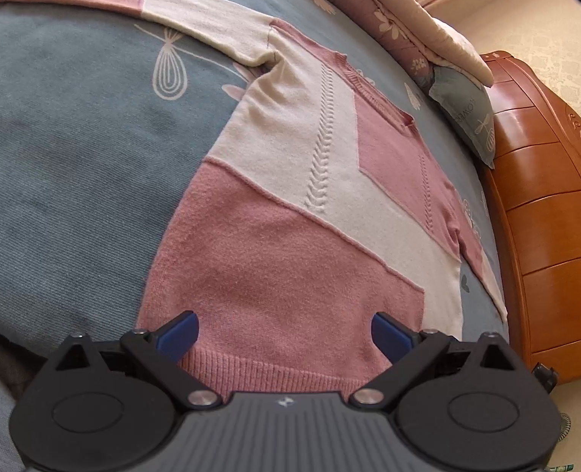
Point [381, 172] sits 35.4 centimeters from the camera.
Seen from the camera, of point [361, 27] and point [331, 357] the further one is point [361, 27].
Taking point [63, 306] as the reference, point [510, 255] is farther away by 63.4 centimeters.
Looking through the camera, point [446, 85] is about 78.5 centimeters away.
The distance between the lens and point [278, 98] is 27.4 centimeters.
